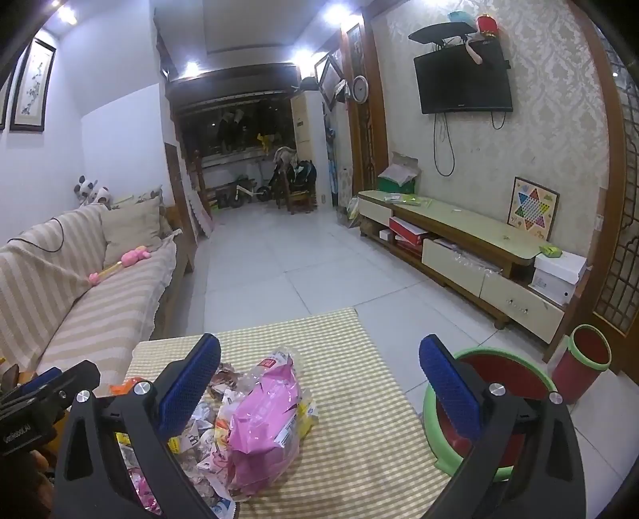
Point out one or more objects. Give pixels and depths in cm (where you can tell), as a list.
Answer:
- low TV cabinet [459,244]: 120.6 cm
- pink bag [263,418]: 19.9 cm
- smaller red bin [586,363]

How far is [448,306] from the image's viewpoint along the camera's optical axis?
4.026 ft

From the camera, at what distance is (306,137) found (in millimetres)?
3006

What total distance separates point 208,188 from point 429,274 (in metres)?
4.14

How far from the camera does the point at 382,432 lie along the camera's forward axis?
0.29m

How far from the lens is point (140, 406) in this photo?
0.05 meters

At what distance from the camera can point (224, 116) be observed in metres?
3.63

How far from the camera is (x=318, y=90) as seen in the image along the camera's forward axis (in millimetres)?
2697

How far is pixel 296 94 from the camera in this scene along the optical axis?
2812mm

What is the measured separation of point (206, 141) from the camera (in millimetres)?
3733

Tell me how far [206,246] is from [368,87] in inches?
93.31

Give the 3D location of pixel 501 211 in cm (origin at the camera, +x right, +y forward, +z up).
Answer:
(113.1, 119.0, 36.3)

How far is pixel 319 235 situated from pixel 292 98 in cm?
224.3

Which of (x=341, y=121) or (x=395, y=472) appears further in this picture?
(x=341, y=121)

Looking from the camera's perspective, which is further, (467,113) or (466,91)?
(467,113)

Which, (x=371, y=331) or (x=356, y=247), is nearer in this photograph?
(x=371, y=331)

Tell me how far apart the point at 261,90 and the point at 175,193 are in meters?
2.65

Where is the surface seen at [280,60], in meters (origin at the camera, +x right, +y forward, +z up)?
(-0.596, 2.713, 3.201)
